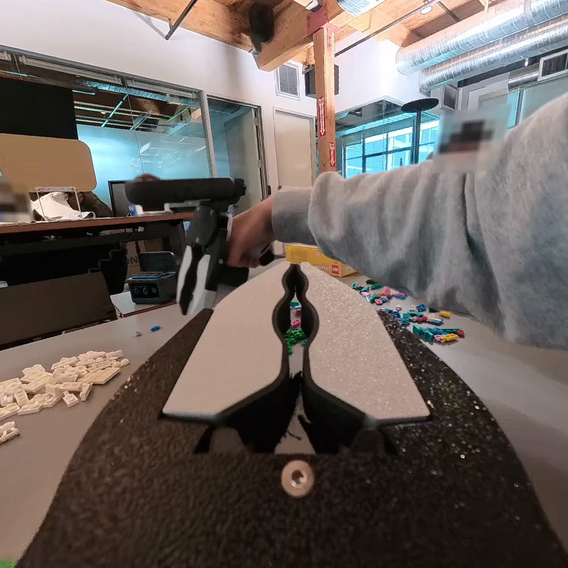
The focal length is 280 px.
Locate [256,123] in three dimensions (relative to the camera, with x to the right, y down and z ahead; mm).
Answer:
(-430, -2590, 4532)

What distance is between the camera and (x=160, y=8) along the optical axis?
10.831 ft

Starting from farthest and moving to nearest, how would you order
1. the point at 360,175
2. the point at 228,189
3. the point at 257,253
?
1. the point at 257,253
2. the point at 228,189
3. the point at 360,175

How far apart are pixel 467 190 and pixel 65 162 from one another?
5.644ft

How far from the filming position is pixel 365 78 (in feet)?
14.367

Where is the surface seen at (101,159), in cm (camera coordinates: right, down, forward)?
(-209.3, -144.0, 331.3)

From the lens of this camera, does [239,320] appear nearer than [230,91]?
Yes

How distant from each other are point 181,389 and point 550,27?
5.738 meters

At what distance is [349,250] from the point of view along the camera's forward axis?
0.298m

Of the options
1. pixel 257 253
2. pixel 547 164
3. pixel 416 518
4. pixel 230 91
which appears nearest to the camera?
pixel 416 518

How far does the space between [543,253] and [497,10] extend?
5.214 meters

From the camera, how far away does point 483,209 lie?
0.637ft

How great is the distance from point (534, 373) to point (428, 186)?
202mm

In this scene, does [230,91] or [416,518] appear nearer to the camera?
[416,518]

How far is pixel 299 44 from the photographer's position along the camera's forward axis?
11.979 feet

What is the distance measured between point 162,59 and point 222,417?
4.602 metres

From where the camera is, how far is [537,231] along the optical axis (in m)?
0.165

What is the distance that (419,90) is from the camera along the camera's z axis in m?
4.755

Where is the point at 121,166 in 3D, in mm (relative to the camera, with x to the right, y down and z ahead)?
(-1953, -1417, 3449)

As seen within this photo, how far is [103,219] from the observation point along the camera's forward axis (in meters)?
1.458

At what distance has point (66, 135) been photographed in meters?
1.335

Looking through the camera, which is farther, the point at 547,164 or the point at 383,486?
the point at 547,164

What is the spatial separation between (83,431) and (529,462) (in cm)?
32.1
